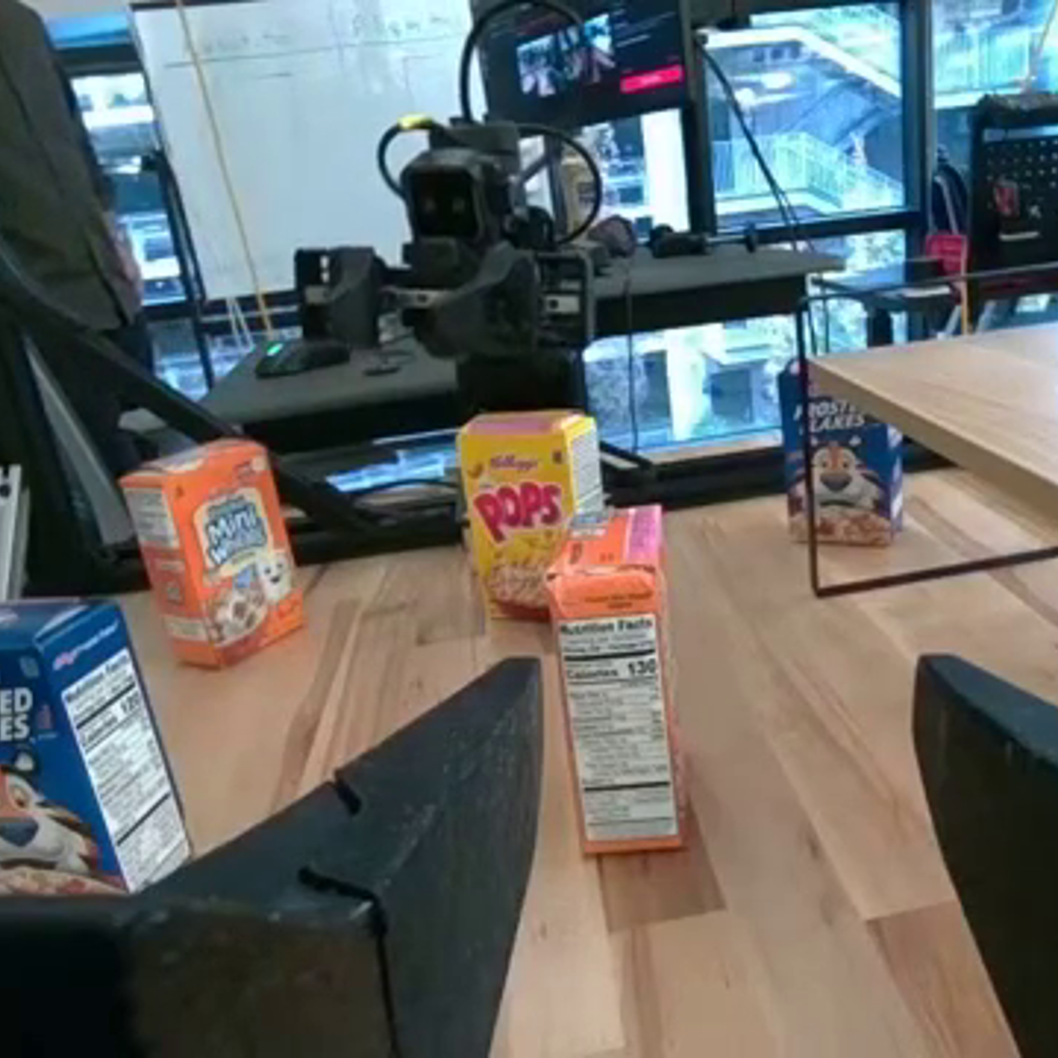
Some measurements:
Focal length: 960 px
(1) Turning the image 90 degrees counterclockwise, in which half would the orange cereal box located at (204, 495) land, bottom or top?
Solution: Bottom
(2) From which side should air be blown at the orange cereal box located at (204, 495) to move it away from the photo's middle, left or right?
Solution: Right
